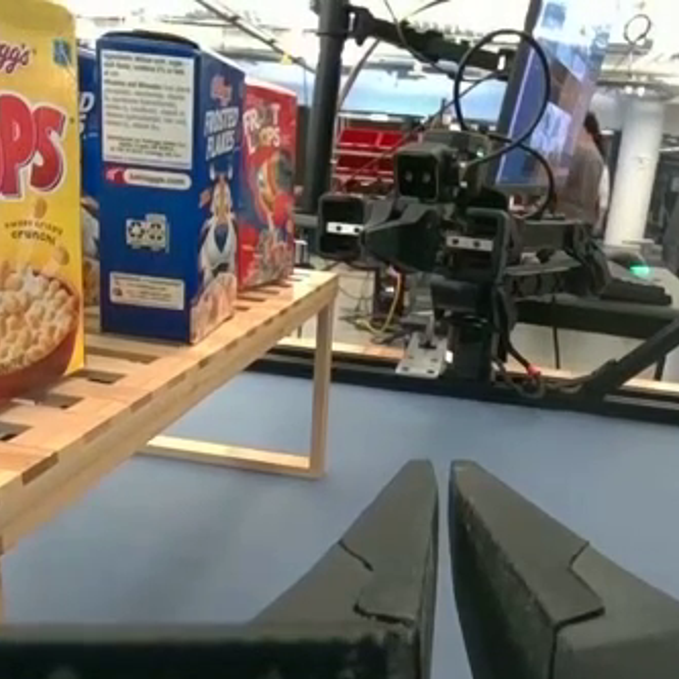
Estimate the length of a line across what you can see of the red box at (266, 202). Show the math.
Physical span: about 11.2 cm
Edges: (265, 282), (268, 85)
Apparent span = sqrt((268 - 265)^2 + (282 - 85)^2) = 197 px
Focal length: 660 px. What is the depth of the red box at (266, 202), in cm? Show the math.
Depth = focal length * physical span / apparent span = 660 * 11.2 / 197 = 37.5 cm
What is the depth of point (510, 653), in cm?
7.0
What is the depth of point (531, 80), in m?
0.994
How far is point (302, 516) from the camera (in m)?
0.478
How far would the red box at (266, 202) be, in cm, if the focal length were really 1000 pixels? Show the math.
Depth = focal length * physical span / apparent span = 1000 * 11.2 / 197 = 56.9 cm
